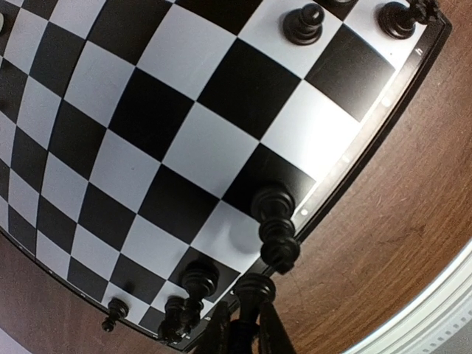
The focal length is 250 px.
The distance between the lens and the black pawn located at (119,309) is 140 millimetres.
The black chessman located at (273,208) is approximately 13 millimetres in width.
